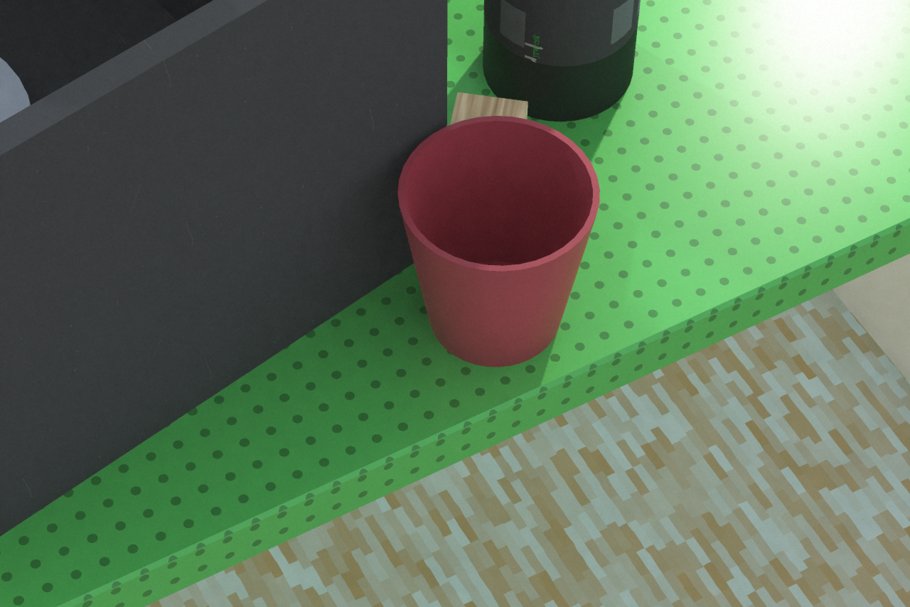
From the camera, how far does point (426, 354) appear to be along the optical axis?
1.025 meters

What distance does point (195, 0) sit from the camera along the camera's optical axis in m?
1.113

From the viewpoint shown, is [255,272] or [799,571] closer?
[255,272]

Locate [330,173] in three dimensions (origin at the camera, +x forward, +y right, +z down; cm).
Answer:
(95.9, -5.3, -5.5)

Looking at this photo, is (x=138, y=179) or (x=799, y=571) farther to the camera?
(x=799, y=571)

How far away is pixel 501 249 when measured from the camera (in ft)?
3.433

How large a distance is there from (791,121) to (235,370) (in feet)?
1.013

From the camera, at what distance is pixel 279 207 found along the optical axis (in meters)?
0.949

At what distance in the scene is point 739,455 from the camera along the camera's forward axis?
188.9cm

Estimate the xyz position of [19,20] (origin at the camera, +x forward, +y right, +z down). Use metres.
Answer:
(1.146, -0.222, -0.145)

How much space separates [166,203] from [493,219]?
0.637ft

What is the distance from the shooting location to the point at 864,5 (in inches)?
45.67

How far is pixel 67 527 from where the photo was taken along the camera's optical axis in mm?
968

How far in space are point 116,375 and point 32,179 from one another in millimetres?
143

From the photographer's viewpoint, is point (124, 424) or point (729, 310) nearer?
point (124, 424)

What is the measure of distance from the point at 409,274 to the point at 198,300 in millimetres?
133

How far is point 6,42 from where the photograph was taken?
1.136m
